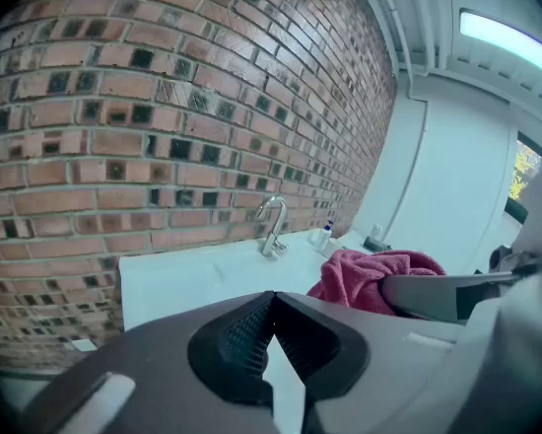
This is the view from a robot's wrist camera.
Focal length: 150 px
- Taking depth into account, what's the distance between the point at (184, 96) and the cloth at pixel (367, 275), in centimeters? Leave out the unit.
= 43.8
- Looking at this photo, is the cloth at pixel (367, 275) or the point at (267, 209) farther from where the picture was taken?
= point at (267, 209)
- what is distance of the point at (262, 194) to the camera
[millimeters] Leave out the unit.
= 530
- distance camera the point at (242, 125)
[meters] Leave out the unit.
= 0.369
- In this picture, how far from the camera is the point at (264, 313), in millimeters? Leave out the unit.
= 88
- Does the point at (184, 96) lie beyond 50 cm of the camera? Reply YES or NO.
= NO.
